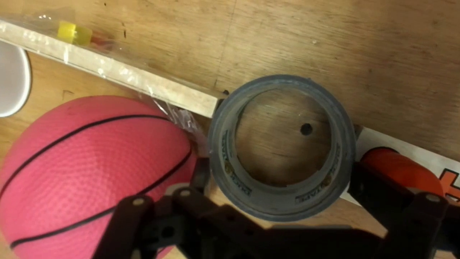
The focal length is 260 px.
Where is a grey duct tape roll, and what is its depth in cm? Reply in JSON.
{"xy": [277, 205], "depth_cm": 17.7}
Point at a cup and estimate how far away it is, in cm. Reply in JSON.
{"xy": [12, 77], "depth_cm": 24.4}
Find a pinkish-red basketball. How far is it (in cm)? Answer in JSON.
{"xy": [89, 155], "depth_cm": 13.0}
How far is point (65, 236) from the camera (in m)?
0.124
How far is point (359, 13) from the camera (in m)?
0.182
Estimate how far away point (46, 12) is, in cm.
24.0
